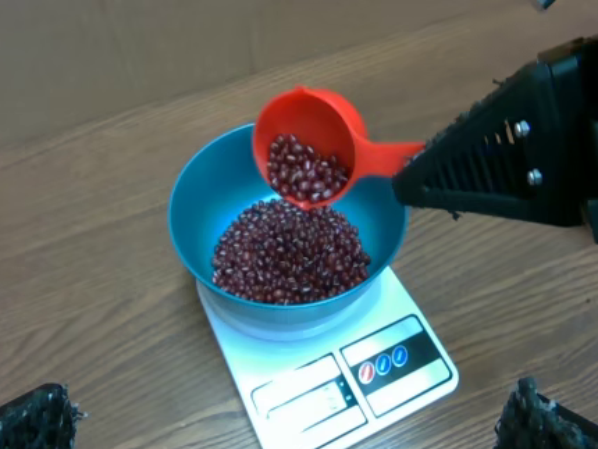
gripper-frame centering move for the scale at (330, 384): 27 mm to the right, 159 mm down.
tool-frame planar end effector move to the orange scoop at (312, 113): 10 mm to the right, 32 mm up.
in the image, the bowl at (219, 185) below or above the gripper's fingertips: Above.
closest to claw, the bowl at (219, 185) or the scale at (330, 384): The scale.
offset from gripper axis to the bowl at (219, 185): 60 mm to the left, 41 mm down.
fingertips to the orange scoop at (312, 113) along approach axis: 177 mm.
